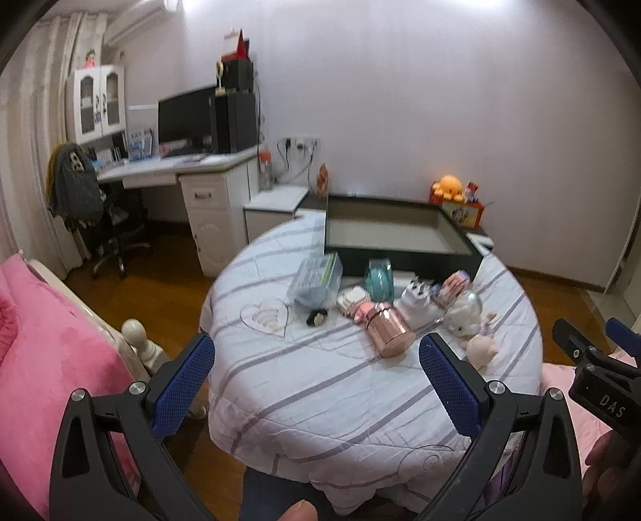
measured depth of point [125, 207]: 1.41 meters.
measured depth of point [279, 392]: 0.23 meters.
measured depth of point [480, 416]: 0.06 meters.
measured depth of point [499, 387]: 0.06 meters.
measured depth of point [124, 297]: 1.27 meters.
measured depth of point [377, 127]: 1.31 meters.
point [172, 197] z-depth: 1.88 meters.
